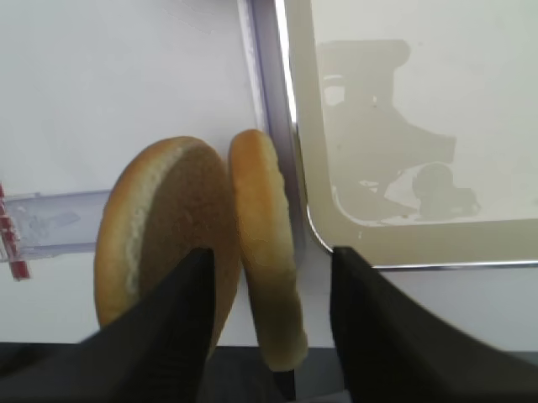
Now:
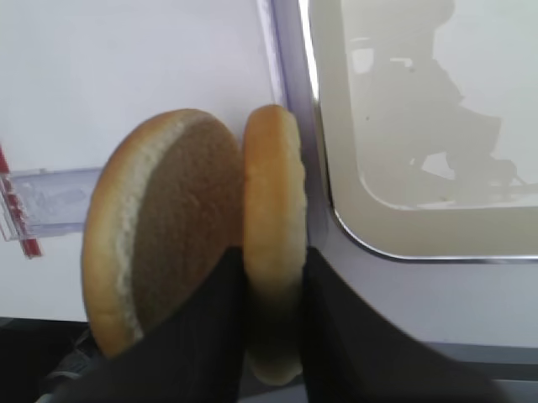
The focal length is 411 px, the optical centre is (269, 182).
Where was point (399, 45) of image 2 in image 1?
[365, 84]
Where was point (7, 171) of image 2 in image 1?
[2, 196]
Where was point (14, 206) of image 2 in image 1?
[7, 229]
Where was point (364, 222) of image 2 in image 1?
[338, 236]
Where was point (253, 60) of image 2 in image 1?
[239, 94]
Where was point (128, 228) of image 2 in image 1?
[136, 236]
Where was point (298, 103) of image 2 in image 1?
[279, 132]
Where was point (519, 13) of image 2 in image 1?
[461, 59]
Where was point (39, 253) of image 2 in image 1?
[27, 276]
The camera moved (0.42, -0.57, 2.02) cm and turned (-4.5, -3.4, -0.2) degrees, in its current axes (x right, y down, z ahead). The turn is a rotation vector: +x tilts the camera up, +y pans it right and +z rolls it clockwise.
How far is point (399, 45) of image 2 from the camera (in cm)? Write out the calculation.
In image 1: (365, 84)
Lens distortion: small
Without the rotation = (365, 84) rotated by (4.5, 3.4, 0.2) degrees = (394, 48)
Parallax in x = 394 - 399 = -5 px, too small to triangulate
Depth ≈ 15.2 cm
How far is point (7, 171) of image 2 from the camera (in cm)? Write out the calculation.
In image 1: (2, 196)
Lens distortion: small
Without the rotation = (2, 196) rotated by (4.5, 3.4, 0.2) degrees = (35, 163)
Parallax in x = 35 - 7 = 28 px
Pixels from centre = 35 - 269 = -234 px
Depth = (focal length · move right - pixels from centre · move ahead) / parallax = (411 · 0.42 - (-234) · 2.02) / 28 = (172.62 - (-472.68)) / 28 = 645.3 / 28 = 23.0 cm
